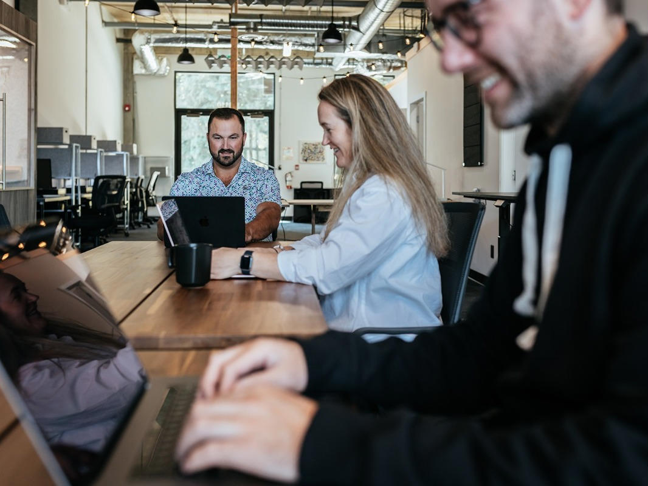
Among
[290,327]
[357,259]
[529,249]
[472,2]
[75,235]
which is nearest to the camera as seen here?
[472,2]

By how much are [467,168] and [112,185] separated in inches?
198

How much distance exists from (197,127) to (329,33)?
703 cm

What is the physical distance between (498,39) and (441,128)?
828 centimetres

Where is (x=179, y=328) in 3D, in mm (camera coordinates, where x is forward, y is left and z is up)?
(1214, 277, -163)

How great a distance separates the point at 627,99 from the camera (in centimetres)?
65

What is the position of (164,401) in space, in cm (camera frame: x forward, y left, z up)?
(81, 20, -20)

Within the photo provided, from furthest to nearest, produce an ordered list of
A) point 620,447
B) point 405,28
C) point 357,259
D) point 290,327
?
point 405,28 > point 357,259 > point 290,327 > point 620,447

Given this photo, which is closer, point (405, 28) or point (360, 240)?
point (360, 240)

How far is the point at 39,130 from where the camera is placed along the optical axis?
871 centimetres

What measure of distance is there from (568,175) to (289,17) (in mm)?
11304

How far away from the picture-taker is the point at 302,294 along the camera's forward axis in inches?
62.2

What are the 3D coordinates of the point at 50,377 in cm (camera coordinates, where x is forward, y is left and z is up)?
(81, 35, -17)

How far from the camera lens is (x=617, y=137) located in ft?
2.23

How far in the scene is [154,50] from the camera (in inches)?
616

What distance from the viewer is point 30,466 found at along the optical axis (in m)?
0.90

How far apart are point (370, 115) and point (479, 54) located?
4.01 ft

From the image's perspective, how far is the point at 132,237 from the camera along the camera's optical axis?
36.4ft

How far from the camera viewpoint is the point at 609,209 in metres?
0.63

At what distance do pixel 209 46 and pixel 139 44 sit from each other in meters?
1.48

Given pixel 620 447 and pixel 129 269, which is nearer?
pixel 620 447

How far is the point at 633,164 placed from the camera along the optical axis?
637 mm
